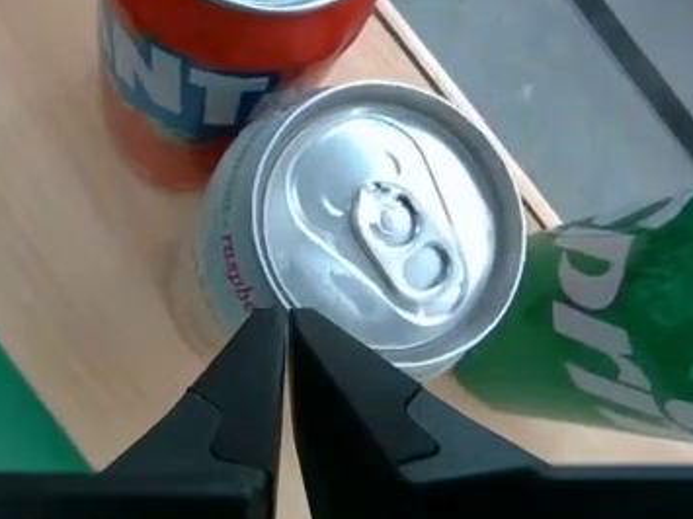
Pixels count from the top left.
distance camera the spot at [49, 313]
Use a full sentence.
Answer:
In camera coordinates, the spot at [49, 313] has a depth of 20.7 centimetres.
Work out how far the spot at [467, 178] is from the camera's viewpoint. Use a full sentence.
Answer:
The distance from the camera to the spot at [467, 178] is 13.2 centimetres.
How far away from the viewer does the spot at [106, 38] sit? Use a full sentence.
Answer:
The camera is separated from the spot at [106, 38] by 15.1 centimetres.
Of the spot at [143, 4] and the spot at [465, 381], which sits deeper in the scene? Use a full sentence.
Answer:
Comparing the spot at [465, 381] and the spot at [143, 4], the more distant object is the spot at [465, 381].
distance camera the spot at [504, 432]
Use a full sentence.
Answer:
The camera sees the spot at [504, 432] at a depth of 26.1 centimetres.
